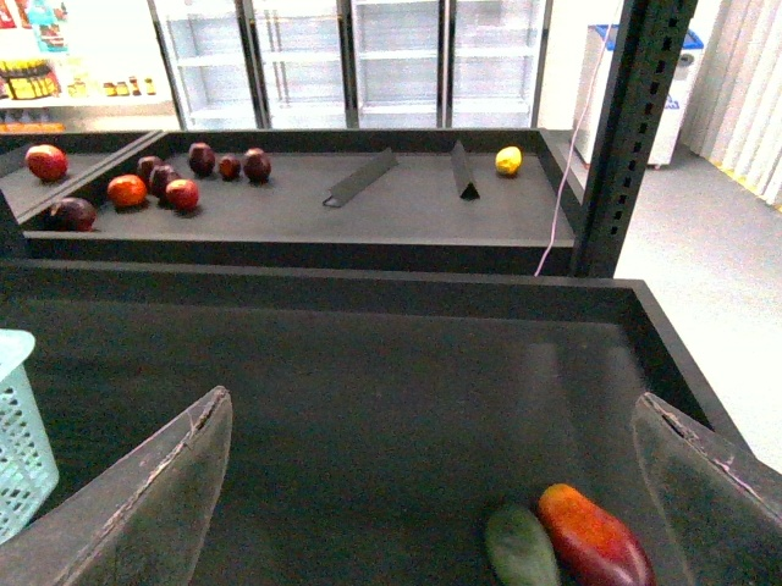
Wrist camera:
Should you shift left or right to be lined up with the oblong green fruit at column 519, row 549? right
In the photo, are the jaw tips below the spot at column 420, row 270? yes
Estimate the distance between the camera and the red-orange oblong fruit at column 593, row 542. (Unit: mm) 446
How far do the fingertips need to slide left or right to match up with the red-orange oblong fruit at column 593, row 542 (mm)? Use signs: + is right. 178
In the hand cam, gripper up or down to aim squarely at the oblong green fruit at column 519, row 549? down
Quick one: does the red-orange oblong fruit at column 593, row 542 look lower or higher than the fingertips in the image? lower
